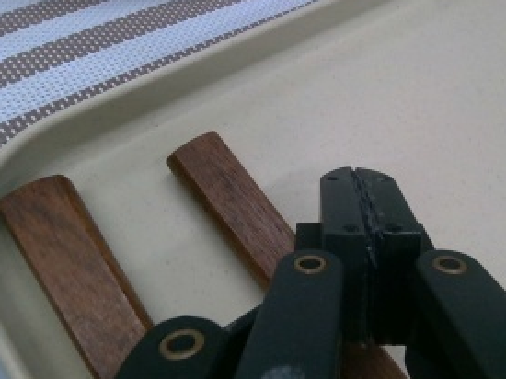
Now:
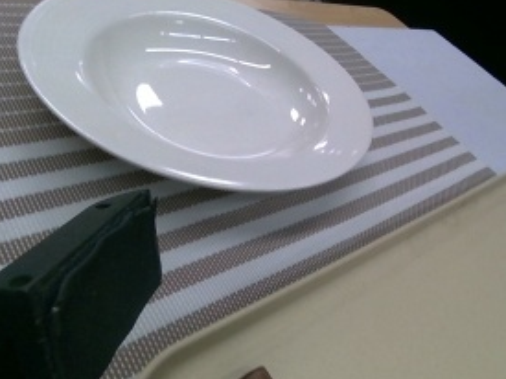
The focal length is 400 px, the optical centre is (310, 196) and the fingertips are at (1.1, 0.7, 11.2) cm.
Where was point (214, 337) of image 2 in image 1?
[120, 110]
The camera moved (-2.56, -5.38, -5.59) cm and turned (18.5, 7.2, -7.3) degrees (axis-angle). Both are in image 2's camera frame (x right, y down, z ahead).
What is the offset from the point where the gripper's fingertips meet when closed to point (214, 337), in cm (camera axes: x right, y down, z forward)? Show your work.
Match in image 1: (120, 110)
Lens distortion: small
Corrected for the turn = (120, 110) rotated by (-18.5, -7.2, 7.3) degrees = (65, 211)
Parallax in x = 65 − 214 = -149 px
Pixels from centre = 65 − 310 = -245 px
Depth = (focal length × move right − pixels from centre × move ahead) ÷ parallax = (400 × (-2.56) − (-245) × (-5.59)) ÷ (-149) = (-1024 − 1369.55) ÷ (-149) = -2393.55 ÷ (-149) = 16.1 cm
Right of the camera = (x − centre x) × depth ÷ focal length = (214 − 310) × 16.1 ÷ 400 = -3.9 cm
Down from the camera = (y − centre y) × depth ÷ focal length = (337 − 196) × 16.1 ÷ 400 = 5.7 cm
From the fingertips = (right, down, depth) − fingertips = (-3.9, 5.7, 16.1) − (1.1, 0.7, 11.2) = (-5.0, 5.0, 4.9) cm
Would closing now pinch that exact spot? no
